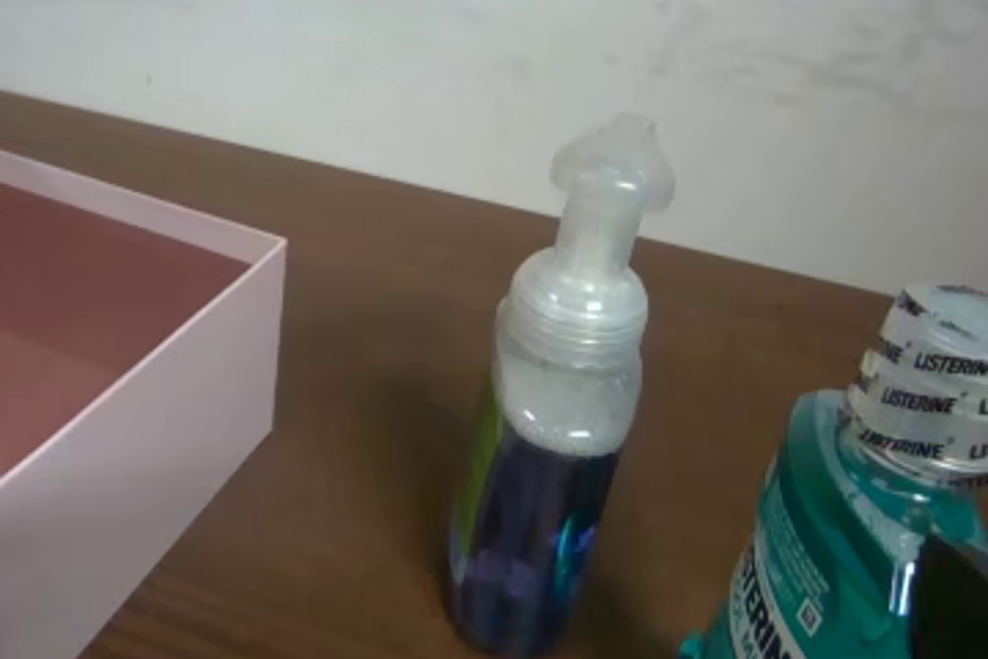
(1) State whether the bottles at (566, 429) appears left or right of the gripper.
Solution: Going by the photo, right.
(2) tcp to the bottles at (566, 429) along the approach axis, how far
Solution: I'd say 13.9 cm.
